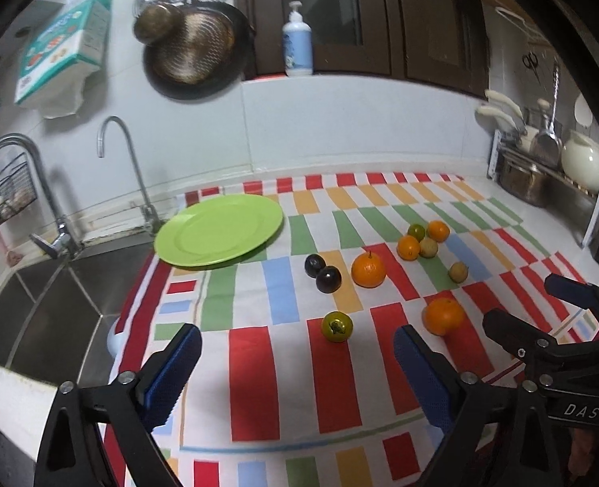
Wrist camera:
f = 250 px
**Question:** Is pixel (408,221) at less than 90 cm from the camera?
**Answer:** yes

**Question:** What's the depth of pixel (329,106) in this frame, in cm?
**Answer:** 47.3 cm

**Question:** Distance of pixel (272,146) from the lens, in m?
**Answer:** 0.506 m

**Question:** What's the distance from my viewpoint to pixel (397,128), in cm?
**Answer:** 51.9 cm

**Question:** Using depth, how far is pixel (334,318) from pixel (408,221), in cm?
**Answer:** 26.0 cm

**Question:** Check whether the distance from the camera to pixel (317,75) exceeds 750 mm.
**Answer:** no

